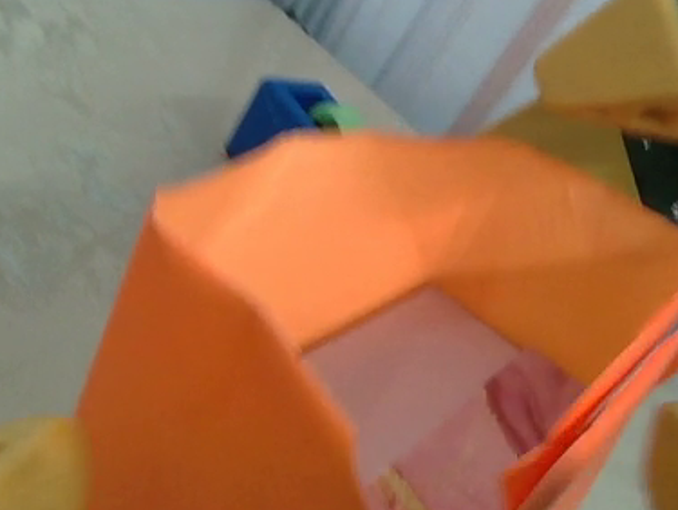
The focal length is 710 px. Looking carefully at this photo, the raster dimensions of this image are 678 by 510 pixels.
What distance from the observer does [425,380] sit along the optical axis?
19.8cm

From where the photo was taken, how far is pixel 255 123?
0.48 m

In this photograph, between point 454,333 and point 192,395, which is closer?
point 192,395

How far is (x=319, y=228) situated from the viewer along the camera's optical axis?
174mm

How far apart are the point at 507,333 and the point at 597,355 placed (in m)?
0.03

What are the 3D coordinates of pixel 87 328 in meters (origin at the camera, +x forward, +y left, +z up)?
(0.346, 0.121, -0.035)

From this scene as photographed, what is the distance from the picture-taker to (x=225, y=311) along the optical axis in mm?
95

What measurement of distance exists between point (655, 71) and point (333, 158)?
78 millimetres

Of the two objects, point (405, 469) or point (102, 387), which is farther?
point (405, 469)

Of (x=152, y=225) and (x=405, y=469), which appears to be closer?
(x=152, y=225)

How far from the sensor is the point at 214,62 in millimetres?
604

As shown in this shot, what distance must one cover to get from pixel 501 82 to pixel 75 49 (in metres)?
0.44

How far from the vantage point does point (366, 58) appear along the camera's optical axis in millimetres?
819

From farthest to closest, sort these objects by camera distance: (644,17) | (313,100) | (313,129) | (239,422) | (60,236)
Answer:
(313,100) > (313,129) > (60,236) > (644,17) > (239,422)

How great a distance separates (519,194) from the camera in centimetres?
21.7

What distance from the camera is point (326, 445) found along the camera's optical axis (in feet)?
0.28

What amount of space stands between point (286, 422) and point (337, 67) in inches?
26.76

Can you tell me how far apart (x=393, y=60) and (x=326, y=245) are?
66.4cm

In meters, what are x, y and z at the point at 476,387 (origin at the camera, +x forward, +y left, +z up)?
(0.204, -0.039, -0.037)

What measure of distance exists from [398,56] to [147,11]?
305 mm

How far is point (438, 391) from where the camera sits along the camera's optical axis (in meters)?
0.20

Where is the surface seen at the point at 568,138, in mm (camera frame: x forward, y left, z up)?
(244, -81, 41)

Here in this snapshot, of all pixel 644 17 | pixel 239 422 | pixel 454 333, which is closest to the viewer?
pixel 239 422
